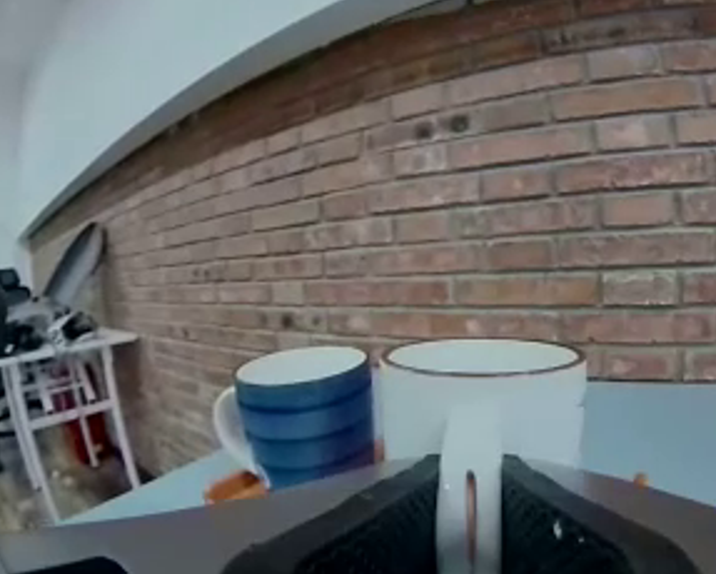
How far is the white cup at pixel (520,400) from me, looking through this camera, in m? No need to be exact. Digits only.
0.11
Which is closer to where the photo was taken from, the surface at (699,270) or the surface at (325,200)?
surface at (699,270)
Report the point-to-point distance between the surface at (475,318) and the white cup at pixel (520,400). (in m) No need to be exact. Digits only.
0.52
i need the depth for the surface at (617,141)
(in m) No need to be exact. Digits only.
0.44
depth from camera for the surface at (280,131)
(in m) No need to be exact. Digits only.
0.87
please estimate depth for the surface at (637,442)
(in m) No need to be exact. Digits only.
0.31
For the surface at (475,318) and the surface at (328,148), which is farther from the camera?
surface at (328,148)
